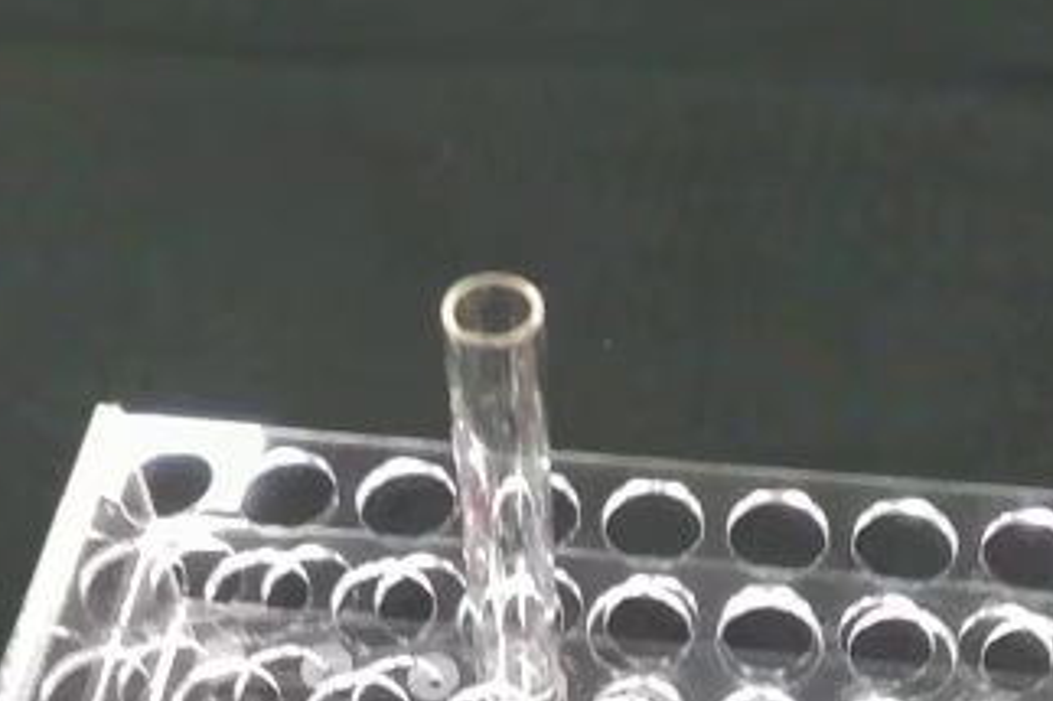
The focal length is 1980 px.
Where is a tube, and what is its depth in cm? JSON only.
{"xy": [490, 311], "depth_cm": 31.3}
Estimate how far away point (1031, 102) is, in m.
0.550
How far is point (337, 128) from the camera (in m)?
0.550
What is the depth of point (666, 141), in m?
0.544
